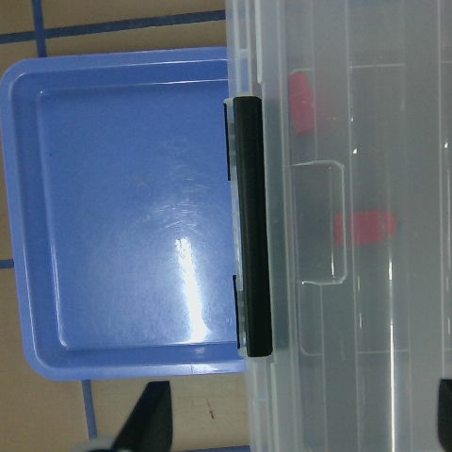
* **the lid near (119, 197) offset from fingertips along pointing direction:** 315 millimeters
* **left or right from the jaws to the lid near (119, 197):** left
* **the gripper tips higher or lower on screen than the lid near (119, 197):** lower
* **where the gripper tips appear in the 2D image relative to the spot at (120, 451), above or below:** above
